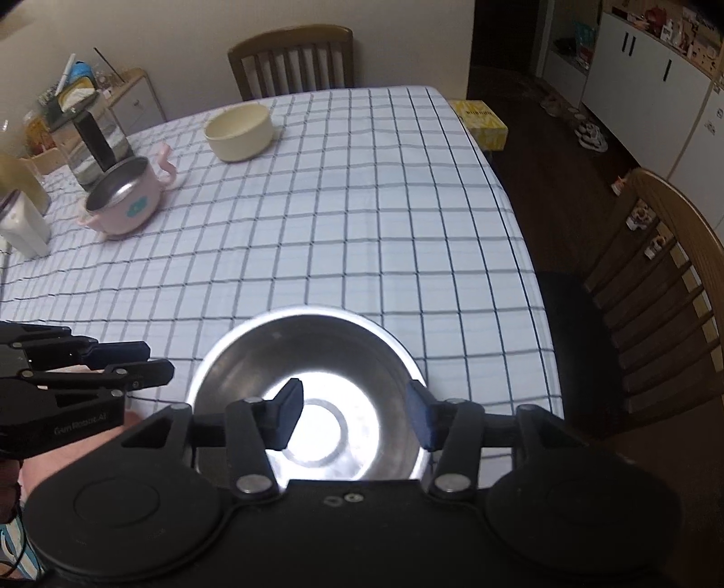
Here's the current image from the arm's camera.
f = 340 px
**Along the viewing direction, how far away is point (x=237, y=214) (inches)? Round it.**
16 in

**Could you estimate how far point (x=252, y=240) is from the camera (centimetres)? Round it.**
39 cm

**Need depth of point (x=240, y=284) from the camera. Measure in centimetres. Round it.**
36 cm

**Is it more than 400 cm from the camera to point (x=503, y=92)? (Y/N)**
N

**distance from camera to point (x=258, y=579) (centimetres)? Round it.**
3 cm

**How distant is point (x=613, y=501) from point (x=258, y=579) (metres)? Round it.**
0.06 m

